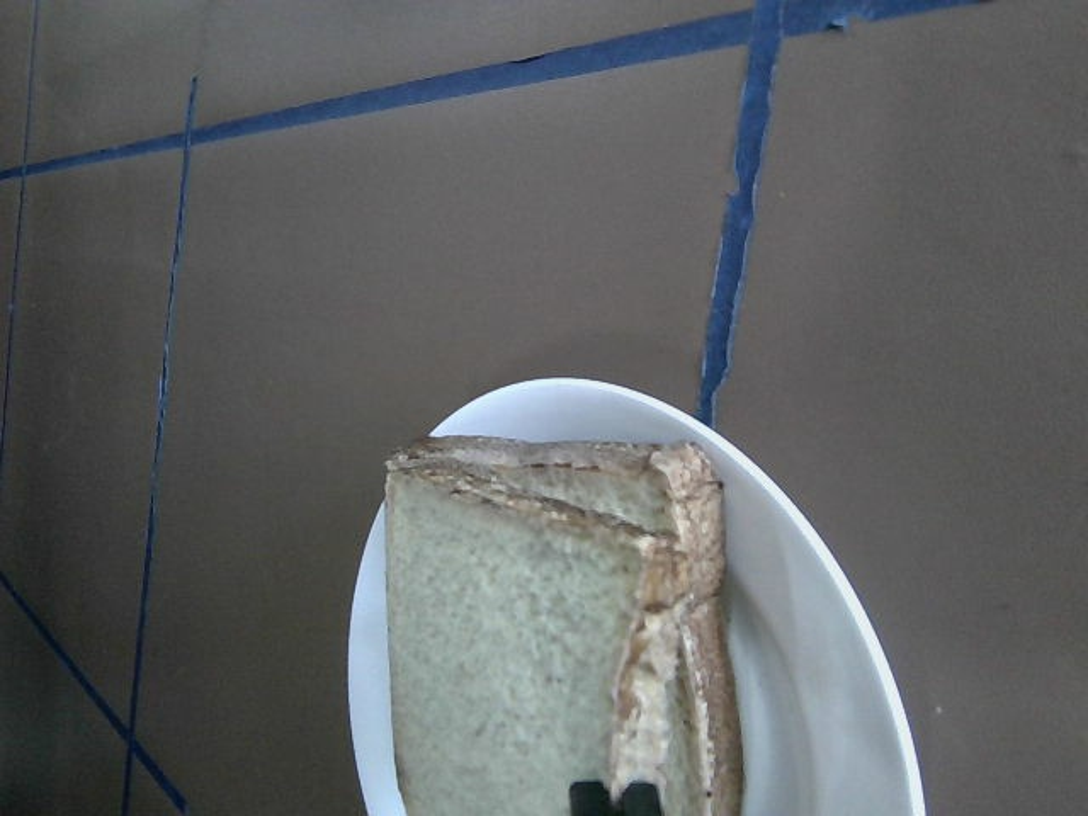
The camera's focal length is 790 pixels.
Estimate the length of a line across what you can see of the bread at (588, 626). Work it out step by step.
Real span ≈ 9.1 cm
Edges: (390, 626), (721, 626)
Span in the image = 721 - 390 = 331 px
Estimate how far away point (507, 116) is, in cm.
29.2
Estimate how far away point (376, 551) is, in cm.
28.1
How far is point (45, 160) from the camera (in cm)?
72.5
